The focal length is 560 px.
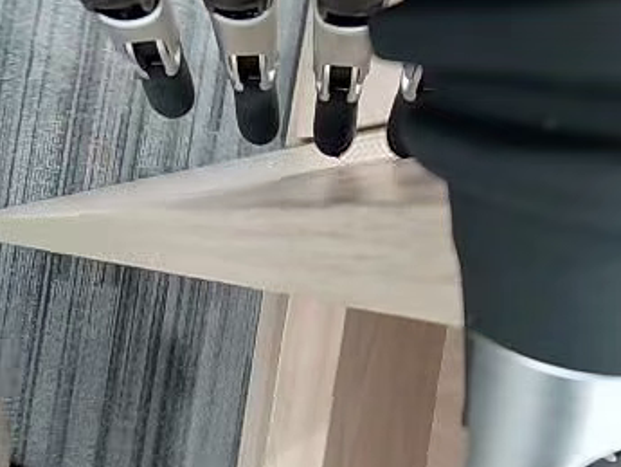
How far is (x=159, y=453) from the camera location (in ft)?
2.291

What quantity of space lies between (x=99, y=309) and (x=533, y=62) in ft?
2.195

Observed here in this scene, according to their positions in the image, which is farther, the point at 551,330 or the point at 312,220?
the point at 312,220

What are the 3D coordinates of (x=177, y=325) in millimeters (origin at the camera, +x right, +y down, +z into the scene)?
(-172, 118, 714)

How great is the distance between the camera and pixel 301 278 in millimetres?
110

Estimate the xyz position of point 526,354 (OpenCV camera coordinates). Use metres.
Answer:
(0.023, 0.013, 0.060)

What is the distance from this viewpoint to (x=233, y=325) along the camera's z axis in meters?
0.765

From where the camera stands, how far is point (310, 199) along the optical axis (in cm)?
11.5

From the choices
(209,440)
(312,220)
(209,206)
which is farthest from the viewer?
(209,440)

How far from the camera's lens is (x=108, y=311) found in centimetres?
66.1

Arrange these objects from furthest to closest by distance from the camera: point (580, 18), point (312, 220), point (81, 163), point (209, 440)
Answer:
point (209, 440) > point (81, 163) > point (312, 220) > point (580, 18)

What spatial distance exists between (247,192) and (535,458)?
0.296 ft

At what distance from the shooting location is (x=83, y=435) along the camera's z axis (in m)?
0.642

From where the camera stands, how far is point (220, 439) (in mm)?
753

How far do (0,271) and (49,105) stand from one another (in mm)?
187

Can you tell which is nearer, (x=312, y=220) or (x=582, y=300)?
(x=582, y=300)

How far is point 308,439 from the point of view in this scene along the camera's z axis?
2.481 ft

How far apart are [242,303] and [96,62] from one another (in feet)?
1.137

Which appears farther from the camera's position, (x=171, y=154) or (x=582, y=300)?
(x=171, y=154)

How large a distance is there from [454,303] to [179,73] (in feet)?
0.430

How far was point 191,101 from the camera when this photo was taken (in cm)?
20.1

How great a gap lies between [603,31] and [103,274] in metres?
0.671

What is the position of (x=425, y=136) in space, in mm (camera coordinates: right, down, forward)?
(12, -10, 62)
